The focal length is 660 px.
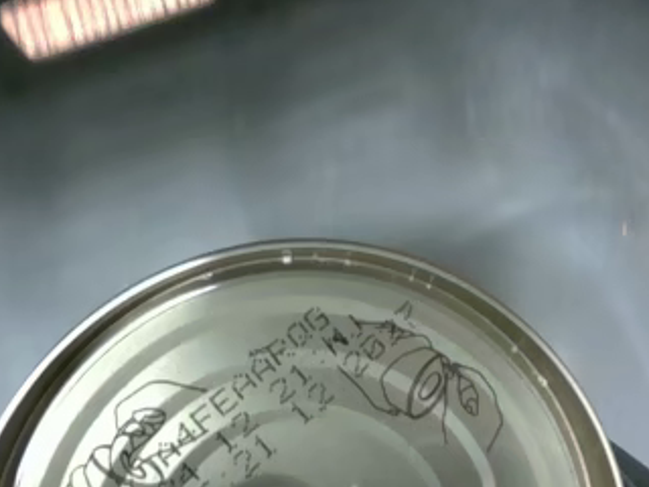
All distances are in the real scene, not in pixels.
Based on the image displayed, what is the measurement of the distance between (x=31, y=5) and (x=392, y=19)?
0.055 metres

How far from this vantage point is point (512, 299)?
4.42 inches

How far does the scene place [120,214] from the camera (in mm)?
103

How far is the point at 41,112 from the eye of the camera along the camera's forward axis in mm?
98

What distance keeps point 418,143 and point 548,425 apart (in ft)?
0.163

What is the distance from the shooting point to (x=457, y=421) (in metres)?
0.084

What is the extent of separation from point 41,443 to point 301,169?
0.184 ft

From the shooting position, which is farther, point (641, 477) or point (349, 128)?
point (349, 128)

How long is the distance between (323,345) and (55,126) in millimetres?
54

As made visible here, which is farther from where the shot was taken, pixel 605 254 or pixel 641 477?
pixel 605 254

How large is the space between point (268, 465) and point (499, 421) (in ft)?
0.098

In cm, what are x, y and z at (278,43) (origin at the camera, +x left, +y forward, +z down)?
(0.7, 10.4, -3.2)

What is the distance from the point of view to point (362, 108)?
10.9cm

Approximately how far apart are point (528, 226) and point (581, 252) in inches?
0.41

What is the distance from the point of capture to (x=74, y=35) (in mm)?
86

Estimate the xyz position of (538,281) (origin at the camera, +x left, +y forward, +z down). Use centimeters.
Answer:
(-3.6, 11.3, 0.6)

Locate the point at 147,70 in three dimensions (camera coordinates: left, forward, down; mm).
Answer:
(27, 100, -26)

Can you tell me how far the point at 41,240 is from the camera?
0.102m

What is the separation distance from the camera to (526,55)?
110mm

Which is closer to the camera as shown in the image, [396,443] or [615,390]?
[396,443]

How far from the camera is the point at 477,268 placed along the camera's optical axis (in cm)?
11.2
